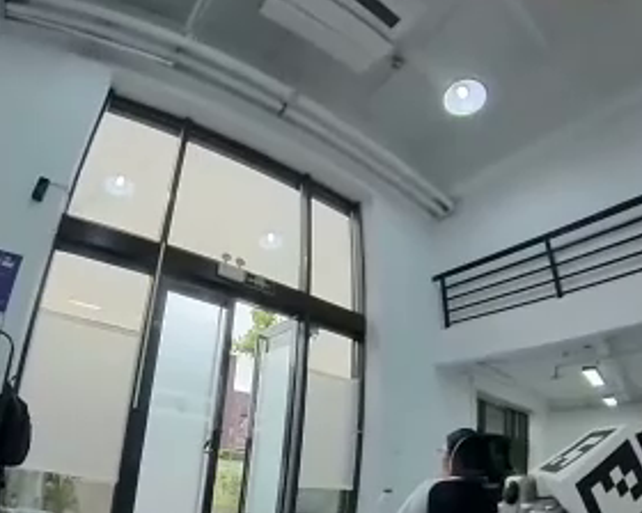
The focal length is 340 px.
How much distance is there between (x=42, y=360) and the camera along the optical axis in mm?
1855

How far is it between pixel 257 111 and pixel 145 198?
1772 millimetres

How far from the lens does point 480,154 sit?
551.2 cm

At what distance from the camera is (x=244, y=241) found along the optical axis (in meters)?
3.60

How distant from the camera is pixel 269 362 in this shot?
11.595 feet

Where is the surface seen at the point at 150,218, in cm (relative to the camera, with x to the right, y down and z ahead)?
(-150.1, -40.9, 295.8)

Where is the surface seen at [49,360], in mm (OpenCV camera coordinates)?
(-1920, 667, 1890)

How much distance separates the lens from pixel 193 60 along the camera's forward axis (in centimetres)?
344.8

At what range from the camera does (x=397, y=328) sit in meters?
4.25

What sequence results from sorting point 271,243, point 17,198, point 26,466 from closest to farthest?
point 26,466, point 17,198, point 271,243

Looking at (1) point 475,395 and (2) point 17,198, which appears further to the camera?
(1) point 475,395

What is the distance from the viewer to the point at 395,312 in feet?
14.19

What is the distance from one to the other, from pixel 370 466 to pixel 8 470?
3.45 m

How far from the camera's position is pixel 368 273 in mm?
4620

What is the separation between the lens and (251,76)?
374.4cm

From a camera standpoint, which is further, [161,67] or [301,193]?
[301,193]

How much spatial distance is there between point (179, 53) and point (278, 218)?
2.06 meters

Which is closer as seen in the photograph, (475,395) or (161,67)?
(161,67)

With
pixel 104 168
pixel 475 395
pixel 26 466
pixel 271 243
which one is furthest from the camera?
pixel 475 395

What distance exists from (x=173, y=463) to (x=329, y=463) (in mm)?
1696

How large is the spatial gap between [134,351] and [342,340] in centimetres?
240.7

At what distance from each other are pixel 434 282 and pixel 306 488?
133.77 inches

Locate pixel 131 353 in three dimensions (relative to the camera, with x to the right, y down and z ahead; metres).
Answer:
(-1.458, 0.722, 2.358)
